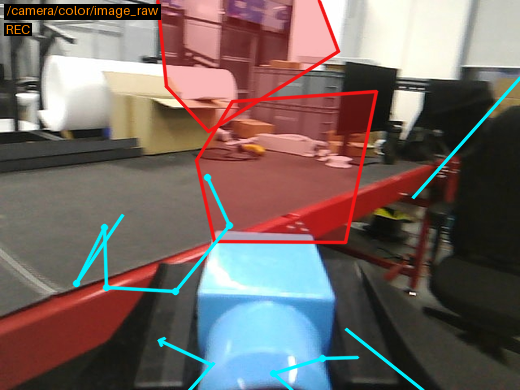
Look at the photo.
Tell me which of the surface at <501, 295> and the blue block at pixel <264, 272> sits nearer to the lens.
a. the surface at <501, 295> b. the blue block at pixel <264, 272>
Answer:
b
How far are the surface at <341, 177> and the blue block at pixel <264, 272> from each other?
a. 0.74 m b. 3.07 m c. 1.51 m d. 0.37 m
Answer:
c
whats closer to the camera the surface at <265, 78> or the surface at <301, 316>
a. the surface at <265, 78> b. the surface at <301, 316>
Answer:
b
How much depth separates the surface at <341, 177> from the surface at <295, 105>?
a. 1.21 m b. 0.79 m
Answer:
b
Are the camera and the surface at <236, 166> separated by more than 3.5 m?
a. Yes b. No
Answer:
b
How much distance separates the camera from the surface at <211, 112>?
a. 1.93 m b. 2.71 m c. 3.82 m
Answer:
a
